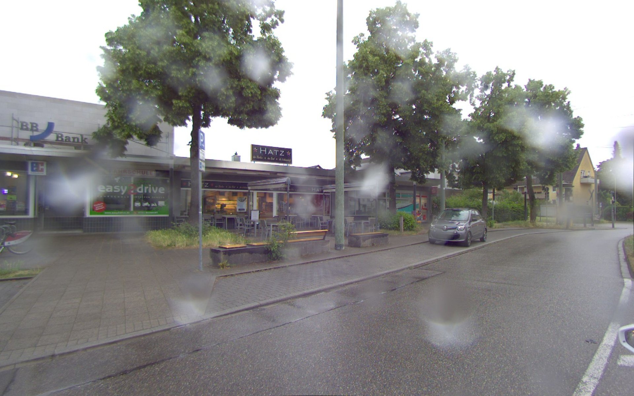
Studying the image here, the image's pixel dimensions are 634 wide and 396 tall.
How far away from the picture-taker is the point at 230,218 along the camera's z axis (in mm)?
20278

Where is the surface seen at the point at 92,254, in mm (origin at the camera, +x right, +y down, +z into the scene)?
(-6437, 1484, 9235)

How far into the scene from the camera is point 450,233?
1338cm

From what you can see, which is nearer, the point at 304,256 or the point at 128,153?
the point at 304,256

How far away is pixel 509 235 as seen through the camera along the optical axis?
17008mm

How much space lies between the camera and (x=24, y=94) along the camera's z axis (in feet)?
49.1

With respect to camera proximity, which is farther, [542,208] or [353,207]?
[542,208]

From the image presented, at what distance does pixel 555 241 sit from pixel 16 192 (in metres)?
24.4

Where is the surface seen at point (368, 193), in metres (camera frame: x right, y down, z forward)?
(3.99, -0.51, 26.48)

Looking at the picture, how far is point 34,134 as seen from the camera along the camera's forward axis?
46.7 ft

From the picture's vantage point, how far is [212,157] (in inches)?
723

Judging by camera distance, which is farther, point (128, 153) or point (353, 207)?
point (353, 207)

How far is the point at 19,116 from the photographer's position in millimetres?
14856

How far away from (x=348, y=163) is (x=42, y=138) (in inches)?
602

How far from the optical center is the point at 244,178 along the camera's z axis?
20796 millimetres

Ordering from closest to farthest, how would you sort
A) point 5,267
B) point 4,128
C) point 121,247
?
point 5,267 → point 121,247 → point 4,128

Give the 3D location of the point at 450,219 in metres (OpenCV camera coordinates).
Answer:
(5.49, 0.78, 13.57)

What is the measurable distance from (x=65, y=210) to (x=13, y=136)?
176 inches

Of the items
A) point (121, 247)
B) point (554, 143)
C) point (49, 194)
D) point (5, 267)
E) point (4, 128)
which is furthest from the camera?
point (554, 143)

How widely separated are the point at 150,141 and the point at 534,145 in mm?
26888

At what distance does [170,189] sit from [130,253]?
9.57 m

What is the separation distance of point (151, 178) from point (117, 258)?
1415 centimetres

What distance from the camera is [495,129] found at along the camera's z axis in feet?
74.1
